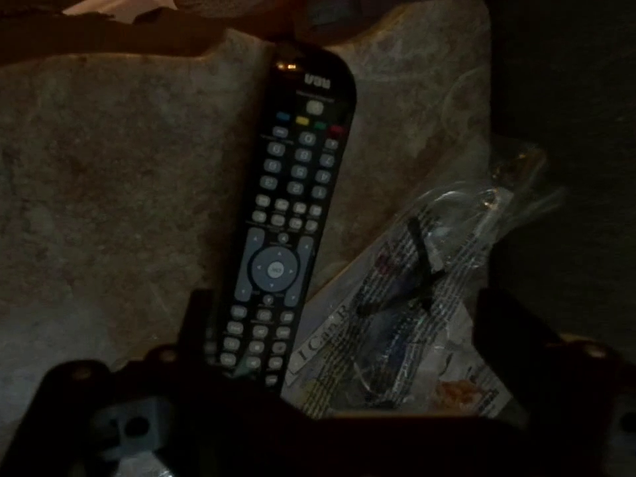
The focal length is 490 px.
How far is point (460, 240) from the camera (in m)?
0.288
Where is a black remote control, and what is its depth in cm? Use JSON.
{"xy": [311, 91], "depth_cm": 23.8}
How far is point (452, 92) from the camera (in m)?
0.312
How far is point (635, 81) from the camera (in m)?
0.257
